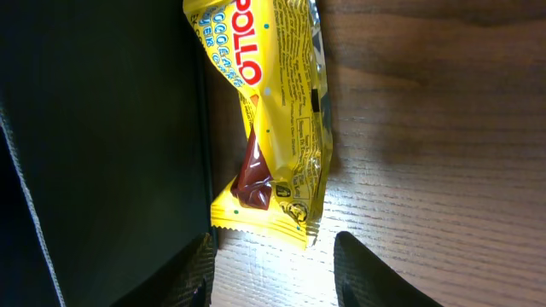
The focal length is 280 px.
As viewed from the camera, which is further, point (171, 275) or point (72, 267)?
point (72, 267)

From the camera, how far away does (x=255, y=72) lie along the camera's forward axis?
0.09 meters

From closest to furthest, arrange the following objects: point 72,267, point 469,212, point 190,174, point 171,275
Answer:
1. point 171,275
2. point 72,267
3. point 469,212
4. point 190,174

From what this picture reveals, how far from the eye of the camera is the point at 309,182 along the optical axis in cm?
10.7

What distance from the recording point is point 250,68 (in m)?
0.09

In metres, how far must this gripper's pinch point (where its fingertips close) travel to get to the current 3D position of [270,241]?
0.06

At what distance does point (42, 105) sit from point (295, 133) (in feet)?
0.25

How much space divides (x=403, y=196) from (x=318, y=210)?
38 mm

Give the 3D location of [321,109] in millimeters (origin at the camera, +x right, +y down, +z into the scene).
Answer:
(20, -17, 109)

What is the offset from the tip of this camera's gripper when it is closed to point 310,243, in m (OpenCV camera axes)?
(0.016, 0.001, 0.015)

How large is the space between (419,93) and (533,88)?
0.03 m

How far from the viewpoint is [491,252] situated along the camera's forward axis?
0.11 meters

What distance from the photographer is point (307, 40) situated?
3.95 inches

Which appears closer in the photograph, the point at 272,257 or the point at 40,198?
the point at 40,198

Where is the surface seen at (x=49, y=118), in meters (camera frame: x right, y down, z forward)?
(-0.062, -0.010, 0.077)

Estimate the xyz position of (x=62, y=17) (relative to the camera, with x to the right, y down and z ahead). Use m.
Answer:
(-0.058, -0.038, 0.077)

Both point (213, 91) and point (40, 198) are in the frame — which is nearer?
point (40, 198)

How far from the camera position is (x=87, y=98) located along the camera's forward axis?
3.36 inches

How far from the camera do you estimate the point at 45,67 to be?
7.4cm

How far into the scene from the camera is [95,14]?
85mm

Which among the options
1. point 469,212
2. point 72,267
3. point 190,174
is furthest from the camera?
point 190,174

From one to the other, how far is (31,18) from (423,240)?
6.06 inches

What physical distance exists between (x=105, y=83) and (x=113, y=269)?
2.63 inches

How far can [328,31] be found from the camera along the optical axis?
0.356ft

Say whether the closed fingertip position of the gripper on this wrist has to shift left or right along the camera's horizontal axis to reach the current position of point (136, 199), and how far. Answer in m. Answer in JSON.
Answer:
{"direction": "left", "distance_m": 0.051}

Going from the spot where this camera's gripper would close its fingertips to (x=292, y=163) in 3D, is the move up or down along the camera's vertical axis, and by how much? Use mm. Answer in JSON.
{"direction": "up", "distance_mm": 31}
